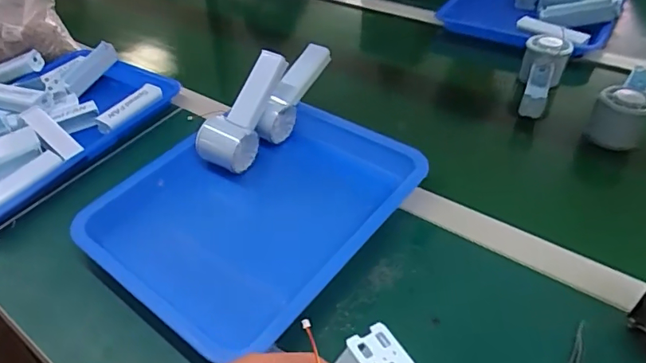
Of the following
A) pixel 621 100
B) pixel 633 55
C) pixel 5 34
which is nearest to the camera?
pixel 621 100

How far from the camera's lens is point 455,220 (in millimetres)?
549

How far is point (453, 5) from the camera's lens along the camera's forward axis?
912mm

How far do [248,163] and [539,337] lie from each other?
0.340 meters

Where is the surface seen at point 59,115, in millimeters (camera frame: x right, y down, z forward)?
(-365, -93, 641)

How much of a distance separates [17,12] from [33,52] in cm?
11.0

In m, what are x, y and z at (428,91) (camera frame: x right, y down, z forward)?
(0.189, -0.168, 0.953)

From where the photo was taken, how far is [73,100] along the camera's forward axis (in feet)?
2.201

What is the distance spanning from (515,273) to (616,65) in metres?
0.523

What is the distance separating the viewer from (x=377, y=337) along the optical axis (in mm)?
251

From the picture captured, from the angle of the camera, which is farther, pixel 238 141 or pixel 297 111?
pixel 297 111

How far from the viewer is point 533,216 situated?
0.724m

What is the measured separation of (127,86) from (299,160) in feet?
1.084

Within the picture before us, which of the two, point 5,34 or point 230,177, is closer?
point 230,177

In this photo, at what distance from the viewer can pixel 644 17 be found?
104.2 centimetres

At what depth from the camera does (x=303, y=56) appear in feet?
2.120

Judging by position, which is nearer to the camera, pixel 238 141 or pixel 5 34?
pixel 238 141

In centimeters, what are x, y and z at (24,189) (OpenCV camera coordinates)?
(-35.8, 0.9, 55.1)

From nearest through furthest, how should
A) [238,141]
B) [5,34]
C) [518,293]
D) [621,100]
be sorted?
[518,293]
[238,141]
[621,100]
[5,34]

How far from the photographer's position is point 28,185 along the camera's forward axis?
554mm

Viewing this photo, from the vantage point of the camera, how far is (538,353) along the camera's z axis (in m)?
0.438

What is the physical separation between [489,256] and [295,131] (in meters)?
0.270

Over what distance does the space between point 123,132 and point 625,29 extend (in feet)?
2.778
